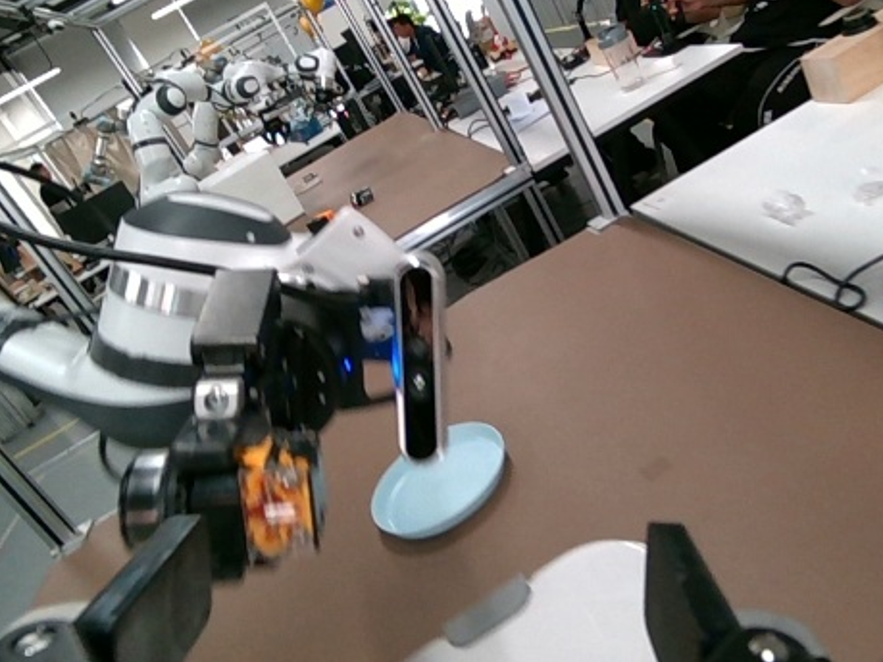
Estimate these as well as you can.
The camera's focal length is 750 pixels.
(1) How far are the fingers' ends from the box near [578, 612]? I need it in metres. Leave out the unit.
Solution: 0.358
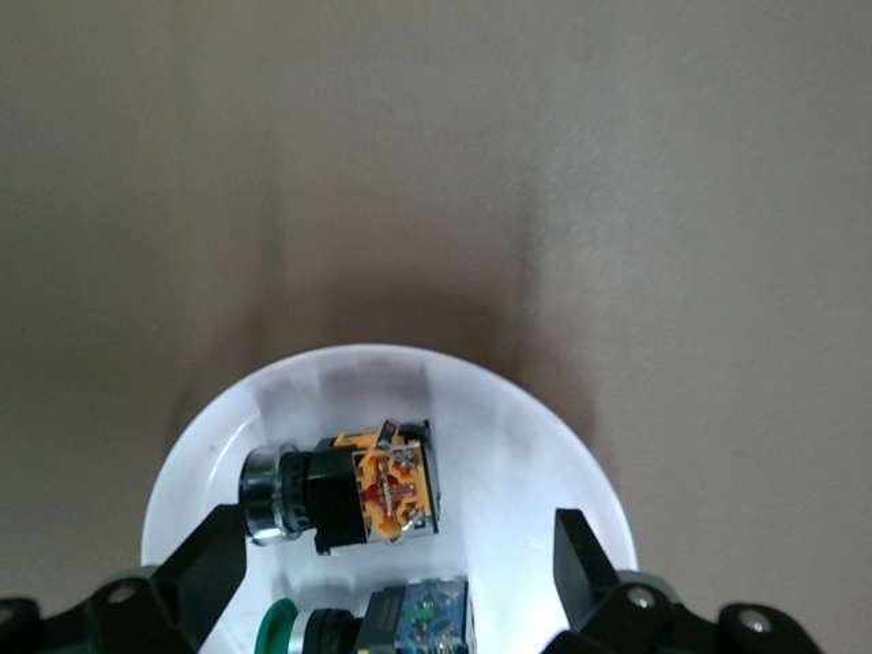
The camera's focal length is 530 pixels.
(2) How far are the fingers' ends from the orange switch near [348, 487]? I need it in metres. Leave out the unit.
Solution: 0.023
